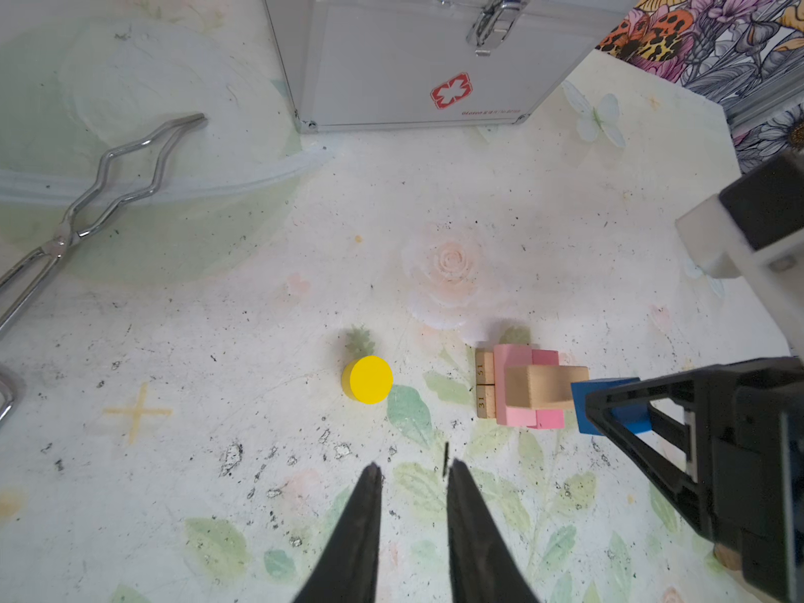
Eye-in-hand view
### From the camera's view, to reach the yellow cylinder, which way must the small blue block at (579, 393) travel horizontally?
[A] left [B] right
[A] left

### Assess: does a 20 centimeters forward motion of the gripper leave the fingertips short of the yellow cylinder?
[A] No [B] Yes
[A] No

